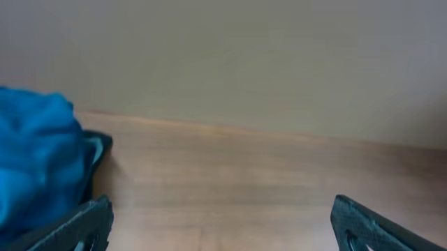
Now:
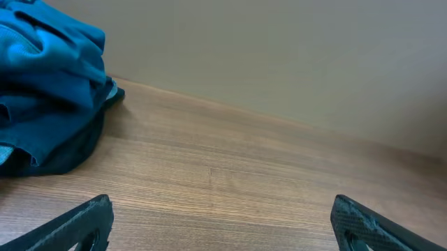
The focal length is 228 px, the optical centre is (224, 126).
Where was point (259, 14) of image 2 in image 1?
[247, 39]
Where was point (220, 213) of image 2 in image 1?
out of view
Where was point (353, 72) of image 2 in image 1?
[357, 84]
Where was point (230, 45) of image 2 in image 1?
[218, 72]
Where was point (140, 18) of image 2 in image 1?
[115, 56]
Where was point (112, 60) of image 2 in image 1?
[94, 98]
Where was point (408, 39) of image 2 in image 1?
[425, 44]
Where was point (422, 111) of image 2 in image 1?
[434, 111]
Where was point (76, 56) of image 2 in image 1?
[43, 180]
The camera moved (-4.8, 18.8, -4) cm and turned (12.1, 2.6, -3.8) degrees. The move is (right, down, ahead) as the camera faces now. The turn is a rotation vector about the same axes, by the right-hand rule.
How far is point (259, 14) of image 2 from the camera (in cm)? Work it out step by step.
In image 1: (247, 39)
Lens distortion: small
Corrected for the turn = (247, 39) rotated by (-12.1, -2.6, 3.8) degrees = (239, 92)
Disparity in y = 92 - 14 = 78 px
Pixels from centre = 92 - 126 = -34 px
Depth = (focal length * move down - pixels from centre * move ahead) / disparity = (228 * 18.8 - (-34) * (-4)) / 78 = (4286.4 - 136) / 78 = 4150.4 / 78 = 53.2 cm
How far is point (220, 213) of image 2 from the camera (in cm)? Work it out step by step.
In image 1: out of view, so can't triangulate
Depth by eye ≈ 31.7 cm
